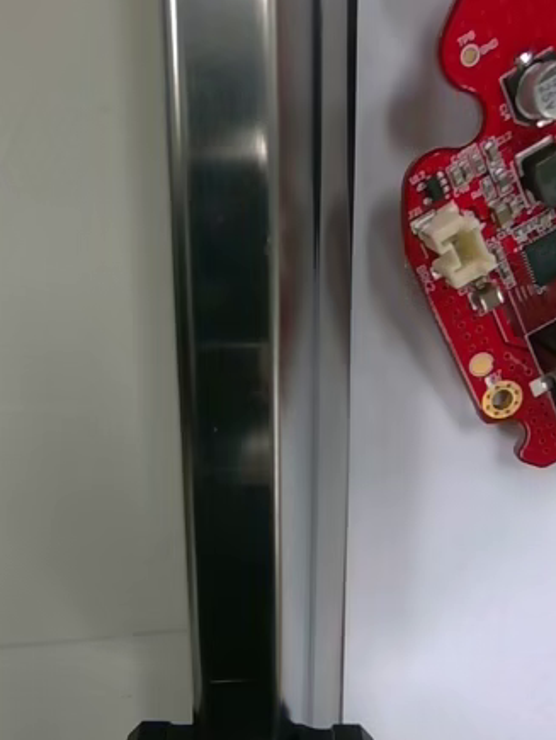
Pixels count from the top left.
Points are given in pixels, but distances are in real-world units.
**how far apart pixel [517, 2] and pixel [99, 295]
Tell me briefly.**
About 6.5 cm, straight-line.

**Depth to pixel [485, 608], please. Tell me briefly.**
11.4 cm or so.

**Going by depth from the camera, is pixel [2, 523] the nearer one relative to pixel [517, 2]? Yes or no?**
no

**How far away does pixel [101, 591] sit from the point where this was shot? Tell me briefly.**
11.3 cm or so.

